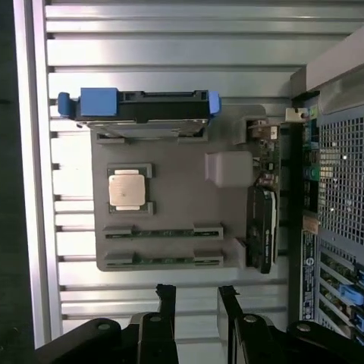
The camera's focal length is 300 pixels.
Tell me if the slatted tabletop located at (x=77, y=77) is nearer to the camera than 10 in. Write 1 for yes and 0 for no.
0

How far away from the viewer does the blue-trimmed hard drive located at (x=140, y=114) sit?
22.1 cm

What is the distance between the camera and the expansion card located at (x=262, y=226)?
31.2 cm

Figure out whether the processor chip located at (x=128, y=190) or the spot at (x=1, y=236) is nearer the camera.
the processor chip located at (x=128, y=190)

